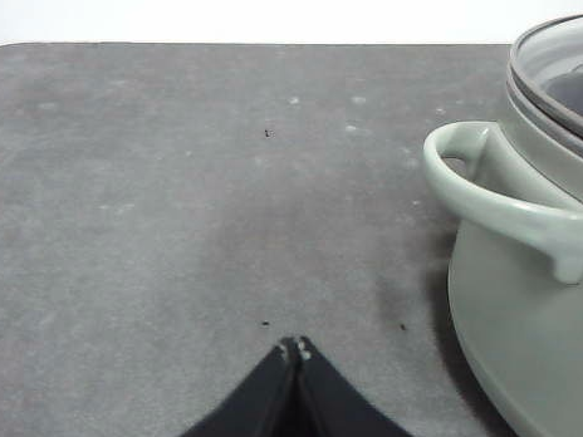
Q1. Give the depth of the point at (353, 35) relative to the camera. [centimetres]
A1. 75.1 centimetres

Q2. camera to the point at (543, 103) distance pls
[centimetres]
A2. 19.3 centimetres

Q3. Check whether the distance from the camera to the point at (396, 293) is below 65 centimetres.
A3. yes

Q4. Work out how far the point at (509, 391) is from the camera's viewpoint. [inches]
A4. 8.7 inches

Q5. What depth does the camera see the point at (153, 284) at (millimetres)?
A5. 331 millimetres

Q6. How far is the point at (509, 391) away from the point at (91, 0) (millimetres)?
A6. 676 millimetres

